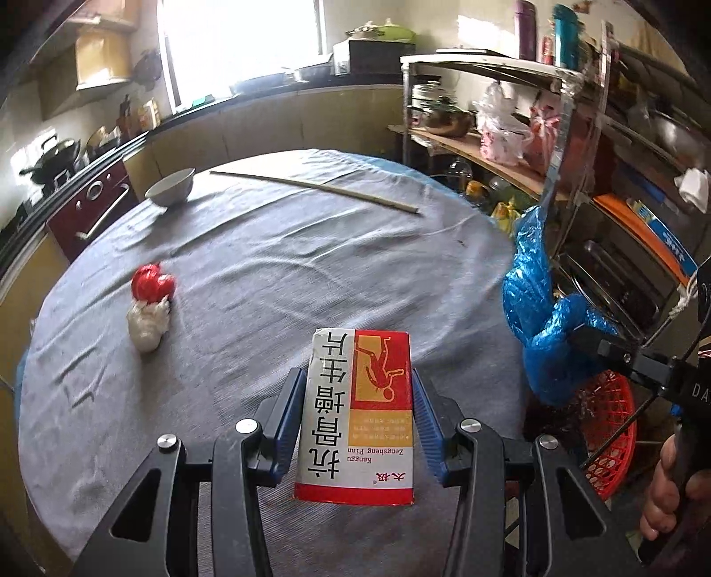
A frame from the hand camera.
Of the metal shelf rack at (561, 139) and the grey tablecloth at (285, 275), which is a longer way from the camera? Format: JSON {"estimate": "metal shelf rack"}
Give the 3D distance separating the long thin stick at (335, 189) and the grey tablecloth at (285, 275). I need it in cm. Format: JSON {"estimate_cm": 20.5}
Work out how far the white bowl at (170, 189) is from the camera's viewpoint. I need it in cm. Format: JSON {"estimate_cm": 40.0}
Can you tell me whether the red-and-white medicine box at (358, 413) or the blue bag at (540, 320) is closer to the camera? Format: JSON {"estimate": "red-and-white medicine box"}
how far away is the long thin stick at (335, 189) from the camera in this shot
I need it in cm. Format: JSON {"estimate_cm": 41.0}
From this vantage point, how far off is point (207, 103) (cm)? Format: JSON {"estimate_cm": 127.8}
